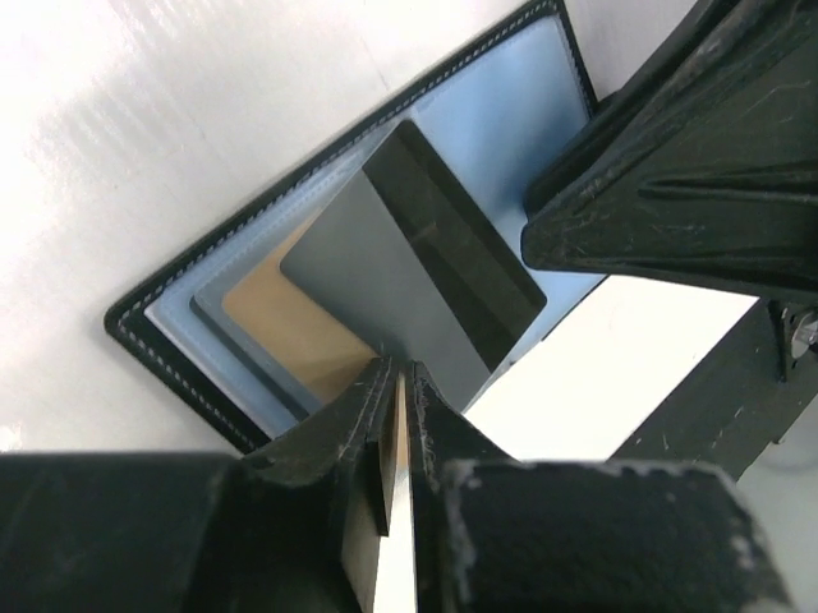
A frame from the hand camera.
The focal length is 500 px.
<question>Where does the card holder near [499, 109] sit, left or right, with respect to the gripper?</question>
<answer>right</answer>
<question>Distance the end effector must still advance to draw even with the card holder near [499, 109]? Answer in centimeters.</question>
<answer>6.1 cm</answer>
